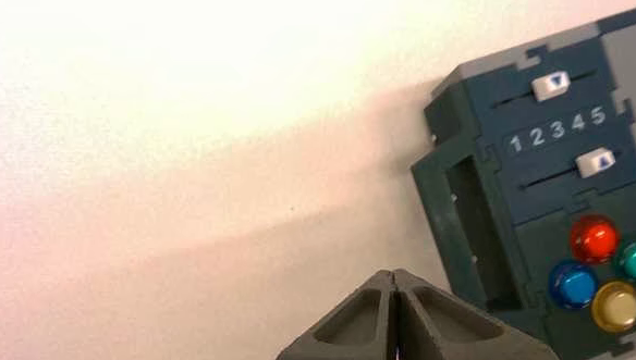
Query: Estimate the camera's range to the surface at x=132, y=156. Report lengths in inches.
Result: 14.4 in from the camera.
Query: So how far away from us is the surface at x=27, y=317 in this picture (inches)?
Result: Maybe 14.1 in.
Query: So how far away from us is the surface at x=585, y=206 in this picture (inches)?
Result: The surface at x=585, y=206 sits about 11.5 in away.
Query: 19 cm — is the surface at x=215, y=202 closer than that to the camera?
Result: No
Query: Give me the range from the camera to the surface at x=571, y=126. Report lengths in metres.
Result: That's 0.295 m.
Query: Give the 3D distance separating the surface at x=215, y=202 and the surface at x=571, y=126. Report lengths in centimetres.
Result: I get 25.6 cm.
